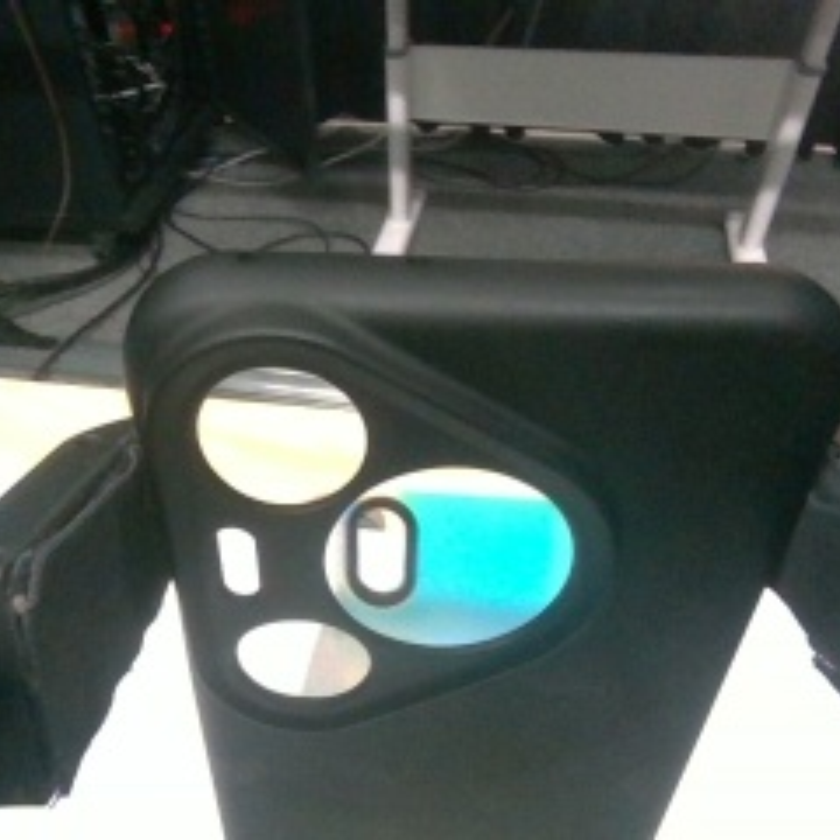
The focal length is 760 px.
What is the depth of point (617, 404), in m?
0.079
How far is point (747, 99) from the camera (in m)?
1.423
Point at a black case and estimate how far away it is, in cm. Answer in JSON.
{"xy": [635, 386], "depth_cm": 7.8}
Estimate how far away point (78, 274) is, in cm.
160.0
